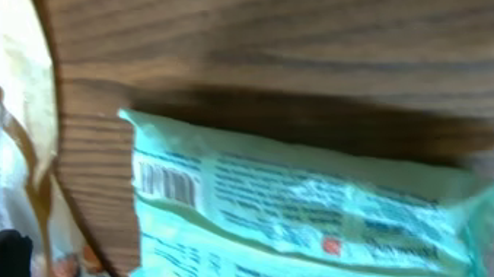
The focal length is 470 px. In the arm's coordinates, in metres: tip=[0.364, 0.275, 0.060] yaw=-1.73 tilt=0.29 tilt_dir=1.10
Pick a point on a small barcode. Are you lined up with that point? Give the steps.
Small barcode: pixel (168, 182)
Where the gripper would land: (327, 142)
Offset right in the picture ≈ -0.053 m
Offset up in the picture ≈ -0.022 m
Picture right, in the arm's axes = (cos(yaw), sin(yaw)) = (cos(-1.73), sin(-1.73)) = (-0.159, -0.987)
Picture up, in the arm's axes = (-sin(yaw), cos(yaw)) = (0.987, -0.159)
Move = offset right × picture right + offset up × picture up = -0.053 × (-0.159, -0.987) + (-0.022) × (0.987, -0.159) = (-0.013, 0.056) m
New position = tip + move = (0.364, 0.275) + (-0.013, 0.056) = (0.351, 0.331) m
Distance to move = √((-0.013)² + 0.056²) = 0.057 m
Lined up (within 0.02 m)? 0.057 ≥ 0.02, so no
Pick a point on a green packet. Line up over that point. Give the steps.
Green packet: pixel (314, 245)
Where the gripper would land: (327, 142)
Offset right in the picture ≈ 0.000 m
Offset up in the picture ≈ -0.029 m
Picture right, in the arm's axes = (cos(yaw), sin(yaw)) = (cos(-1.73), sin(-1.73)) = (-0.159, -0.987)
Picture up, in the arm's axes = (-sin(yaw), cos(yaw)) = (0.987, -0.159)
Move = offset right × picture right + offset up × picture up = 0.000 × (-0.159, -0.987) + (-0.029) × (0.987, -0.159) = (-0.029, 0.005) m
New position = tip + move = (0.364, 0.275) + (-0.029, 0.005) = (0.335, 0.280) m
Distance to move = √((-0.029)² + 0.005²) = 0.029 m
Lined up already (within 0.02 m)? 0.029 ≥ 0.02, so no
